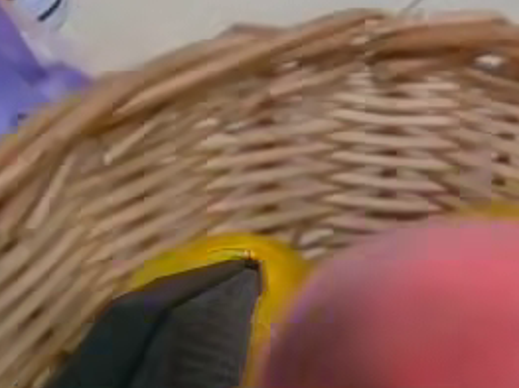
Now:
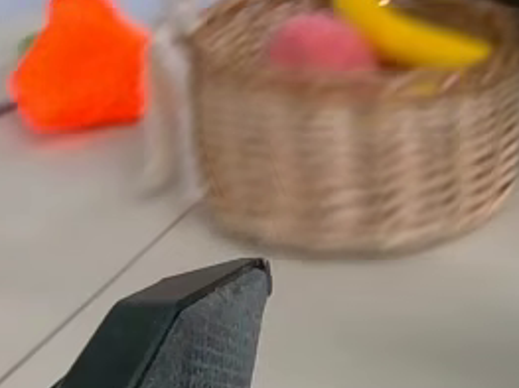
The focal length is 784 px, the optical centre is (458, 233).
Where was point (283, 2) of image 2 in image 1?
out of view
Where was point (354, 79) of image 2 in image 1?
out of view
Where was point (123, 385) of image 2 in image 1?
on the gripper
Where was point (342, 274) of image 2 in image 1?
out of view
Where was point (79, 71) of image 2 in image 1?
out of view
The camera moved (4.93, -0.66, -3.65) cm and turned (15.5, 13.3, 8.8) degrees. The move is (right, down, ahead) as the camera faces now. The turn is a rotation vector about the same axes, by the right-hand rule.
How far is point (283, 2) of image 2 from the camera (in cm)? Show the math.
Match in image 1: out of view, so can't triangulate
Estimated depth ≈ 52.2 cm
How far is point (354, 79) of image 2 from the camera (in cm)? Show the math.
Match in image 1: out of view, so can't triangulate
Estimated depth ≈ 37.0 cm
